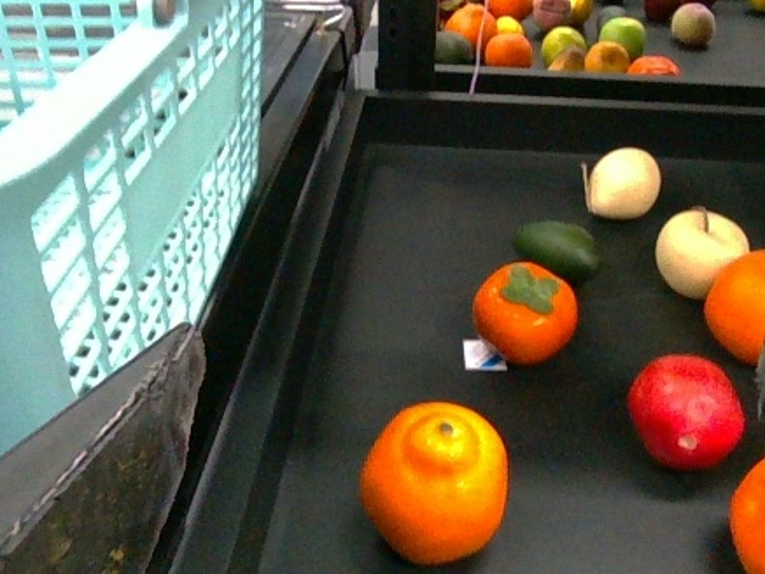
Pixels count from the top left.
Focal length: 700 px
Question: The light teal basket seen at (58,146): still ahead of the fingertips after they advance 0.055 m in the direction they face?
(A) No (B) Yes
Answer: (B)

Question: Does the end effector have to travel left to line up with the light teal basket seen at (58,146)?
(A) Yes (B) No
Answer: (A)

